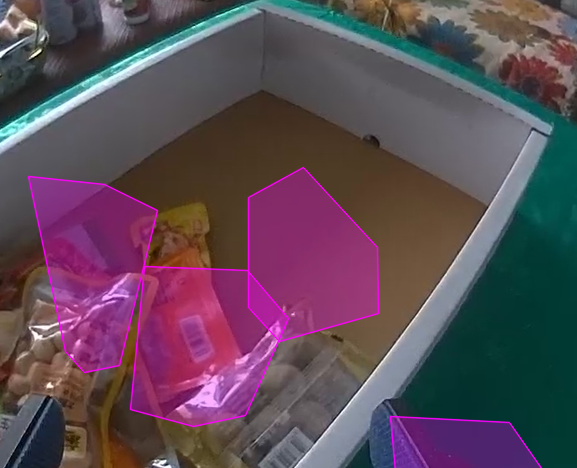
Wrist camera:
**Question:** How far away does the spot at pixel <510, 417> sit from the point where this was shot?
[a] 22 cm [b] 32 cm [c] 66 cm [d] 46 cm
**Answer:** b

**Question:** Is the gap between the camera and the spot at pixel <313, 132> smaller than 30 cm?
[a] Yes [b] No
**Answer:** b

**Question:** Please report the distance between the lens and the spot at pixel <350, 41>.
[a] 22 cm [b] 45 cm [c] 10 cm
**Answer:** b

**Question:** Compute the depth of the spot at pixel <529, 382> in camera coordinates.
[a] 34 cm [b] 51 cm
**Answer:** a

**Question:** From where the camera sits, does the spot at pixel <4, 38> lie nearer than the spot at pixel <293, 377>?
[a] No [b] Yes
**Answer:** a

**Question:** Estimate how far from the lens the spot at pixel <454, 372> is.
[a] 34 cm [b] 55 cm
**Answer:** a

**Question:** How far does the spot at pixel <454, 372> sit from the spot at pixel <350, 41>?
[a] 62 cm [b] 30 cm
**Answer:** b

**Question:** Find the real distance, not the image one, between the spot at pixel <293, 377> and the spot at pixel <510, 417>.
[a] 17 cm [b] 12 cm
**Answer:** a

